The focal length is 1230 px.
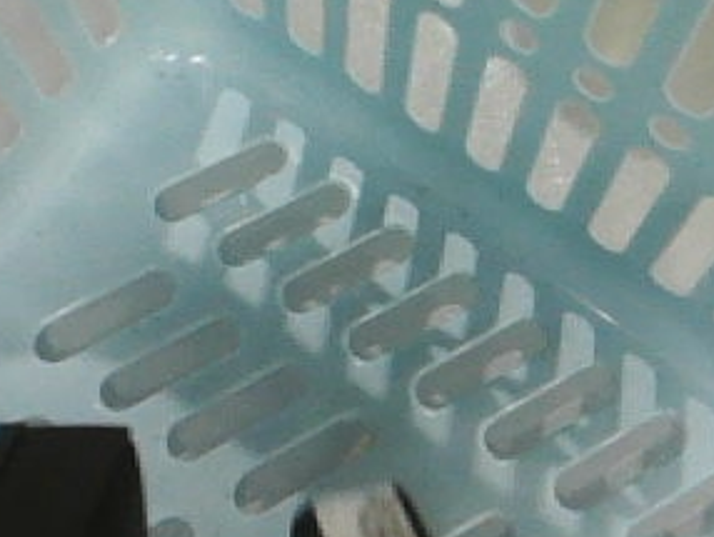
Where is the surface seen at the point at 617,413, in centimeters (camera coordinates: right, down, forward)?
(6.8, 3.8, 32.3)

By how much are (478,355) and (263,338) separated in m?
0.057

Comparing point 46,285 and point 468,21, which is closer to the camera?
point 468,21

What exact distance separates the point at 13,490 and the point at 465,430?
0.229 m

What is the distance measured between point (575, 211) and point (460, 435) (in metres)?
0.065

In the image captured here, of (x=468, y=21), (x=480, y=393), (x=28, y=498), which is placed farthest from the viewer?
(x=480, y=393)

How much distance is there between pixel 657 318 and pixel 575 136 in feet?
0.222

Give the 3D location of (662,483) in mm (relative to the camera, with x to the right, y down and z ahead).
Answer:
(79, 55, 317)

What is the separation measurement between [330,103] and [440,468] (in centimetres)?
10.4

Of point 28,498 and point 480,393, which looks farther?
point 480,393

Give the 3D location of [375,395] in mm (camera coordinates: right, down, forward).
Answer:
(5, 33, 324)

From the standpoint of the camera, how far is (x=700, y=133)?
24.6 cm

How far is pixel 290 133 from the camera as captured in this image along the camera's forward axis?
345 mm

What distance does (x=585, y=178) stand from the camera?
0.292 meters

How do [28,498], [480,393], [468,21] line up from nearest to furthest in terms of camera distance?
[28,498]
[468,21]
[480,393]

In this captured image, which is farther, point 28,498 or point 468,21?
point 468,21

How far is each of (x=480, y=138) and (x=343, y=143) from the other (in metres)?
0.050

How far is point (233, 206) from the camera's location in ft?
1.112

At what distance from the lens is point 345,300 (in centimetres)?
33.2

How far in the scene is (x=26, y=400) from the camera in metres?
0.320

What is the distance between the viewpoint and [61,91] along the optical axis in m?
0.322

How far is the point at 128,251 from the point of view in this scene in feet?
1.095

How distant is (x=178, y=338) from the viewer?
1.074 ft
